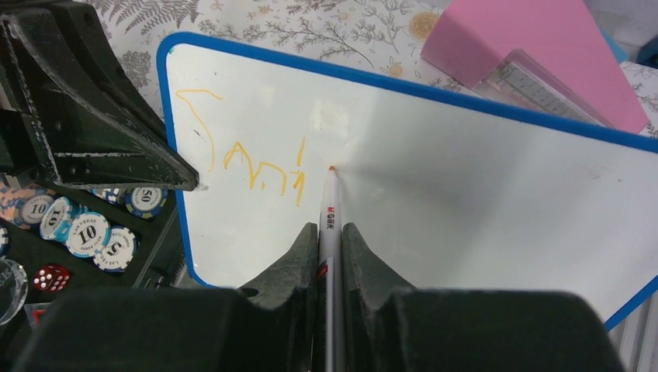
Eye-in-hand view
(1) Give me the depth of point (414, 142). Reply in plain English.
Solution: Measured from the camera, point (414, 142) is 17.2 centimetres away.
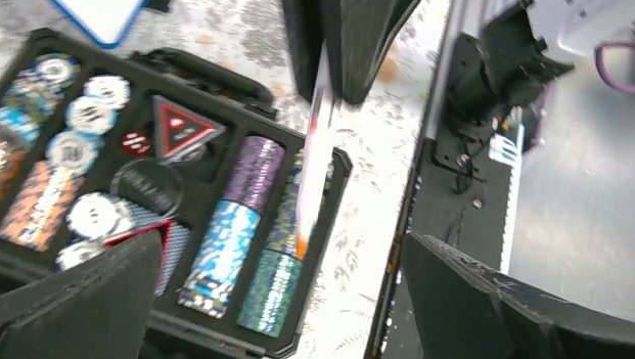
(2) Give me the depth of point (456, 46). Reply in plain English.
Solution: Measured from the camera, point (456, 46) is 59.8 centimetres away.
